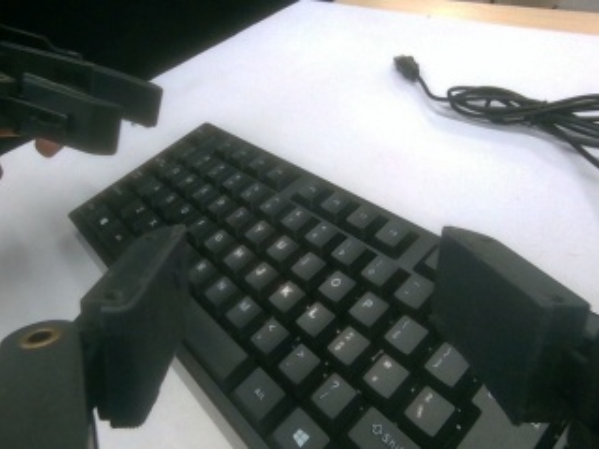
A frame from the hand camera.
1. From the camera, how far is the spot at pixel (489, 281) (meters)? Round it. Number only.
0.08
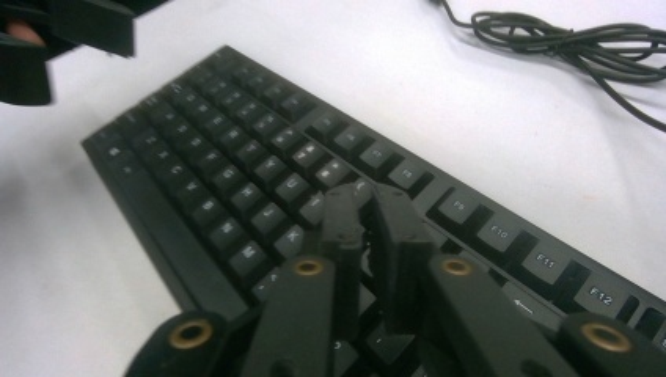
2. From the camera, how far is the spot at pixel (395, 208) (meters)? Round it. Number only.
0.09
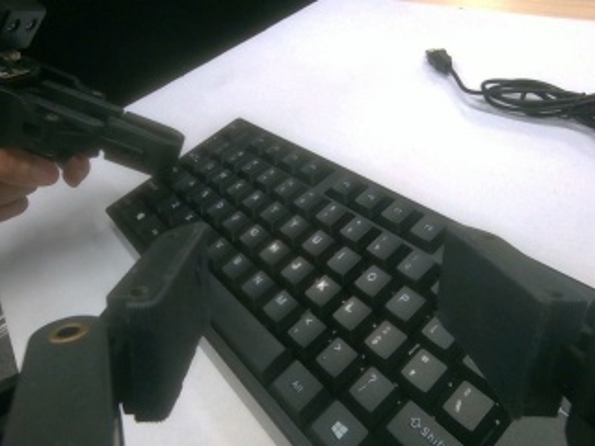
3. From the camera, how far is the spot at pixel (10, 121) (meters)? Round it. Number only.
0.20
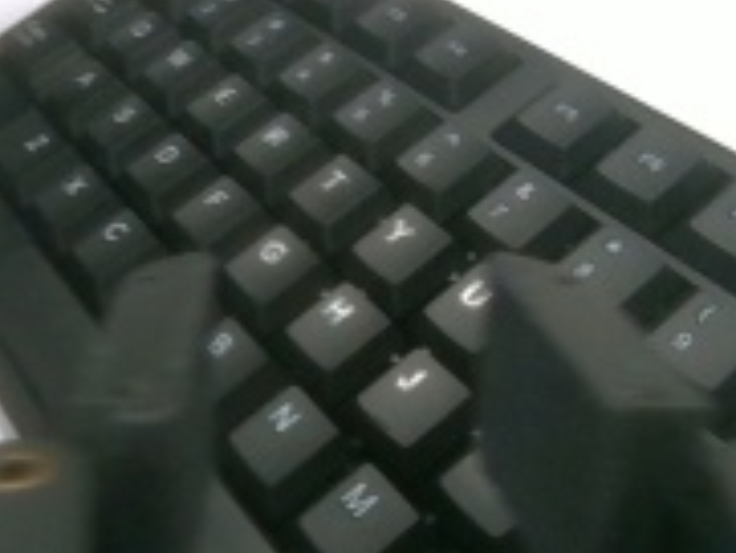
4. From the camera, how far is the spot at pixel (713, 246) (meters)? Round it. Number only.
0.15
